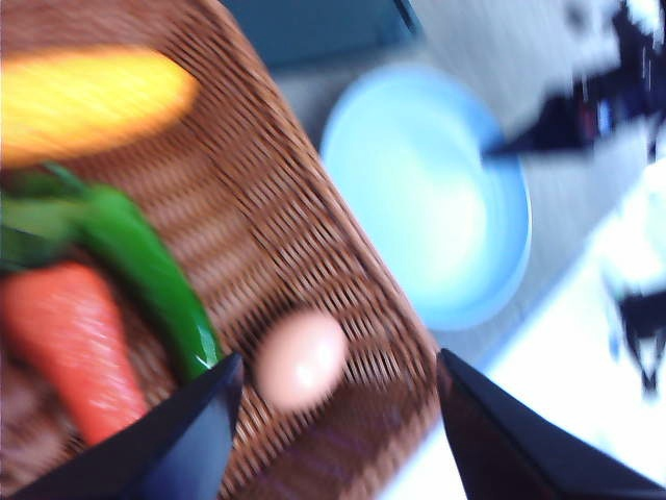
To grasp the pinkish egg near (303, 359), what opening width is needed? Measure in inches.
2.3 inches
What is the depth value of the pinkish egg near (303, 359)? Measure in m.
0.250 metres
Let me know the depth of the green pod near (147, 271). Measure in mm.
224 millimetres
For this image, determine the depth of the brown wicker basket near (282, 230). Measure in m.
0.289 metres
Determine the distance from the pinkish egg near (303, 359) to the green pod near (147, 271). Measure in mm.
90 millimetres
